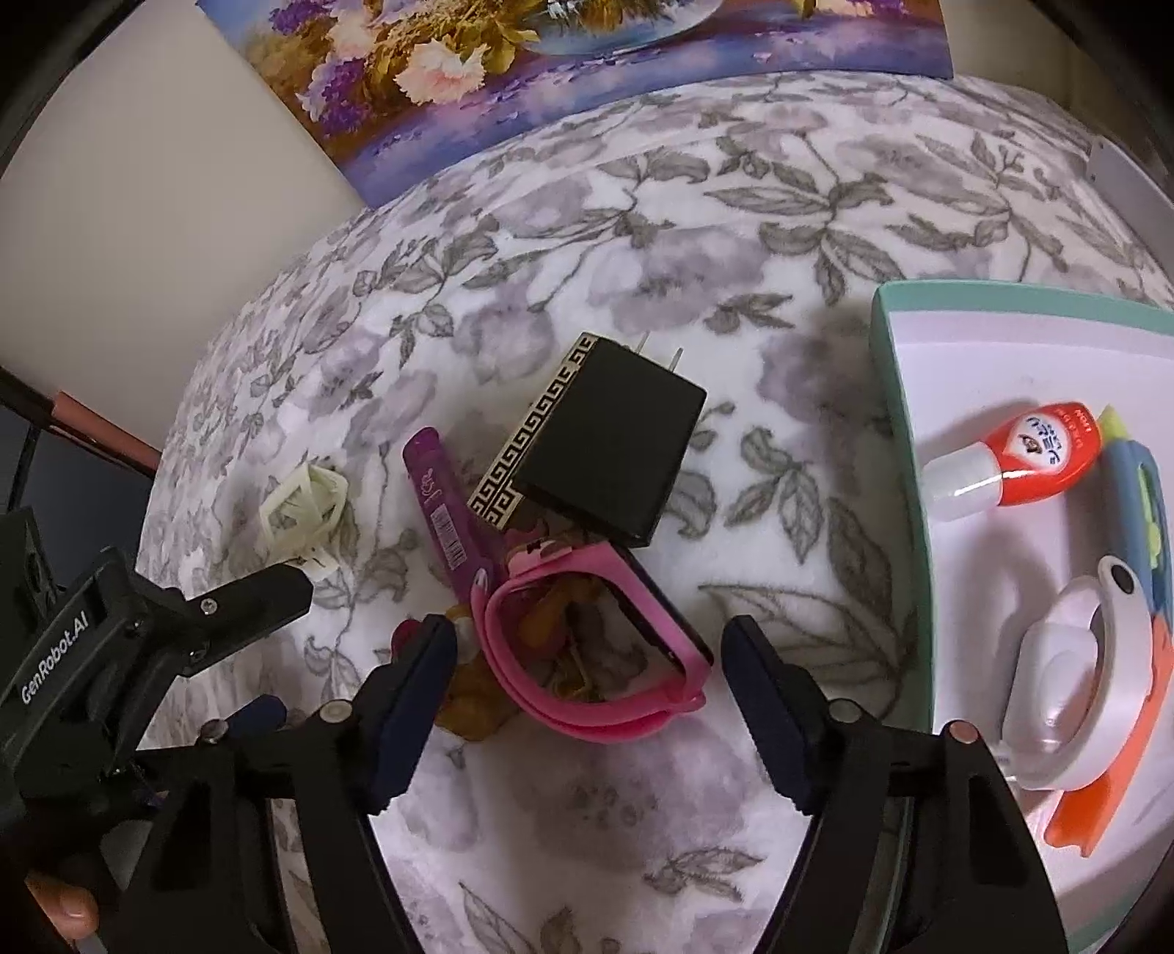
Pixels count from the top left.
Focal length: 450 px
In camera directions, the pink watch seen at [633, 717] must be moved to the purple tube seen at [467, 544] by 5.7 cm left, 4.2 cm up and 5.1 cm forward.
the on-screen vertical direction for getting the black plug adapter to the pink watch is down
